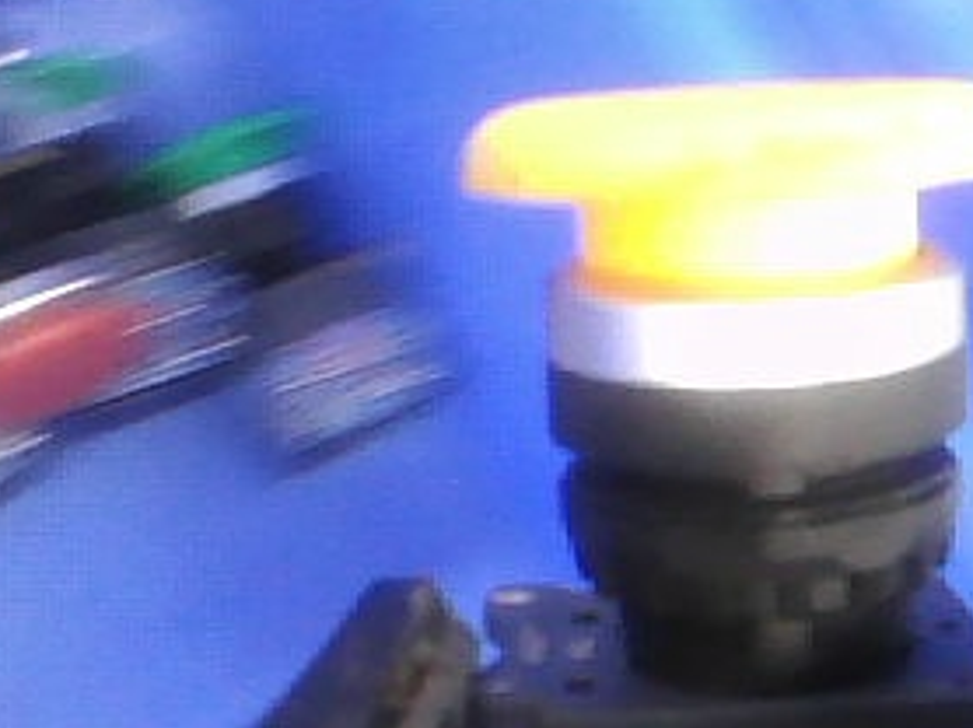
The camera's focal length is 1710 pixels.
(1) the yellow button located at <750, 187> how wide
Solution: 1.2cm
